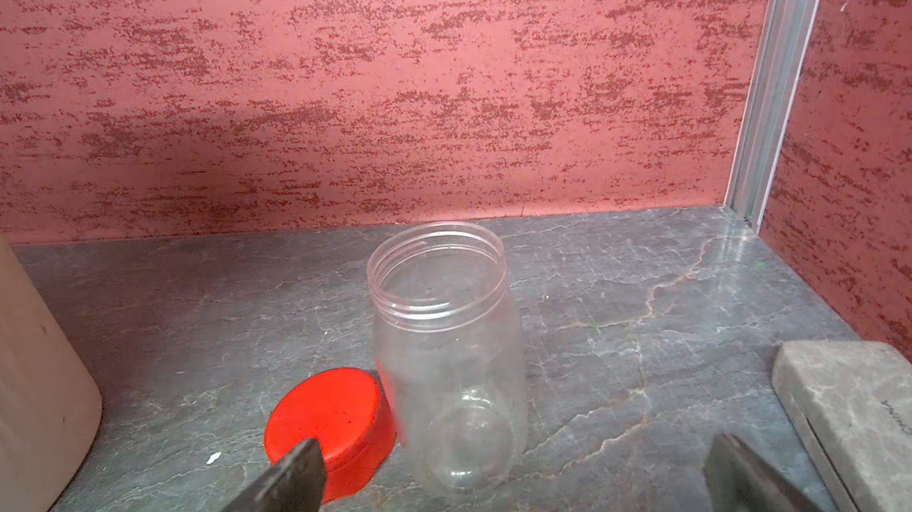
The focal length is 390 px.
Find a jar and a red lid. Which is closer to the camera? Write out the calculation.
Jar: at (445, 310), depth ≈ 15.4 cm
Red lid: at (332, 410), depth ≈ 23.2 cm
Depths: 15.4 < 23.2
Closer: jar
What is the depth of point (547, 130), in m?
0.464
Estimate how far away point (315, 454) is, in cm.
9.2
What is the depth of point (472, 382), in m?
0.173
